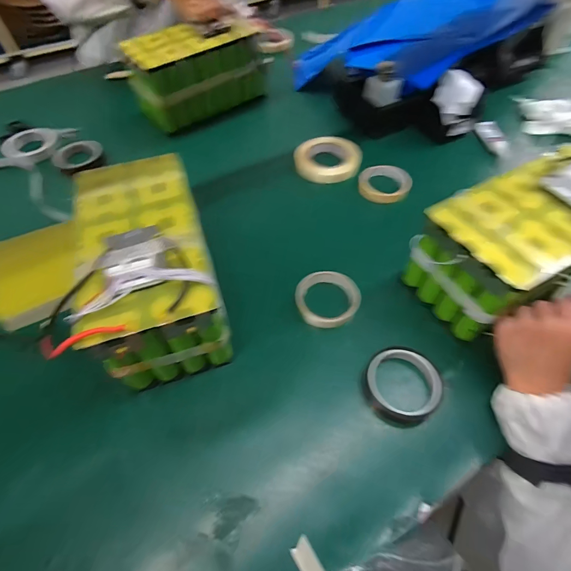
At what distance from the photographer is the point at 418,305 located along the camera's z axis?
50.4 centimetres

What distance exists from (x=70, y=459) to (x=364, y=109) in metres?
0.797

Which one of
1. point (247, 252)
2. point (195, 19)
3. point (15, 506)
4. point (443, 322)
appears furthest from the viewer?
point (195, 19)

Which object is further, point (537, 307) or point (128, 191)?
point (128, 191)

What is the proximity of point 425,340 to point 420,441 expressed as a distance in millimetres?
135

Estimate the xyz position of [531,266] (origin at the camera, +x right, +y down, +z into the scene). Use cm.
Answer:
(26.6, -2.0, 36.0)

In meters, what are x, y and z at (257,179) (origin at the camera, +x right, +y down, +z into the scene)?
(-0.054, -0.203, 0.642)

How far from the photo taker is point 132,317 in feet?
1.082

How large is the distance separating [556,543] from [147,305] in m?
0.477

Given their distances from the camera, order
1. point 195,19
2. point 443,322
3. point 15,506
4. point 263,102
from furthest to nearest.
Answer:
point 263,102 → point 195,19 → point 443,322 → point 15,506

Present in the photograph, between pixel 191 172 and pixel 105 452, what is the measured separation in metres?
0.440

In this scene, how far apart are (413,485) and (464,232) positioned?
30.4cm

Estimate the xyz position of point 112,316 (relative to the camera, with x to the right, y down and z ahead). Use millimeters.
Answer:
(-171, 31, 330)

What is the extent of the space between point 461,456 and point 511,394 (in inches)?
3.66

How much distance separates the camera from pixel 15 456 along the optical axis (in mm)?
382

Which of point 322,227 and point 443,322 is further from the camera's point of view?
point 322,227

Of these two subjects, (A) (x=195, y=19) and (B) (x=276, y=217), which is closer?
(B) (x=276, y=217)

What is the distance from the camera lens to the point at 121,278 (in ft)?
1.102

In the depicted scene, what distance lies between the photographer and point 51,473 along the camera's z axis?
378mm

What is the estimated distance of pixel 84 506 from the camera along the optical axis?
0.364m

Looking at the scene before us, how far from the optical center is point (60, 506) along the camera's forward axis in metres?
0.362

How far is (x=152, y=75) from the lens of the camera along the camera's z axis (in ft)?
2.042

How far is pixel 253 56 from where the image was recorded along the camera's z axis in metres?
0.767
